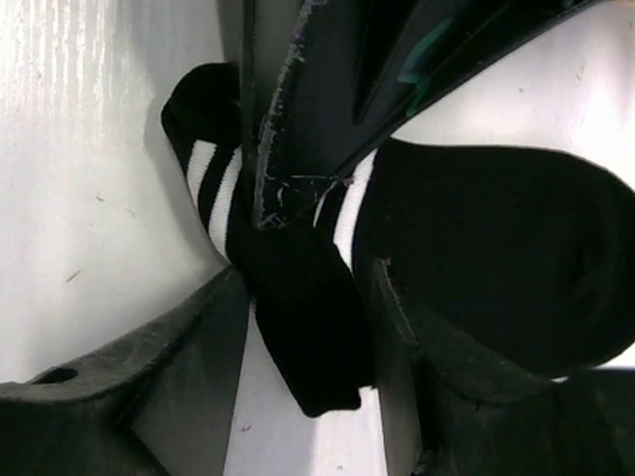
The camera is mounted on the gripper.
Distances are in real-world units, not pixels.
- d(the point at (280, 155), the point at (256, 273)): 3.8 centimetres
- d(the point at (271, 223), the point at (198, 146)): 2.6 centimetres
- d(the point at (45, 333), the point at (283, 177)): 7.0 centimetres
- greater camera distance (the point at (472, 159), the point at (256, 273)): the point at (472, 159)
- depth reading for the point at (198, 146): 13.6 centimetres
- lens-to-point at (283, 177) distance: 12.5 centimetres
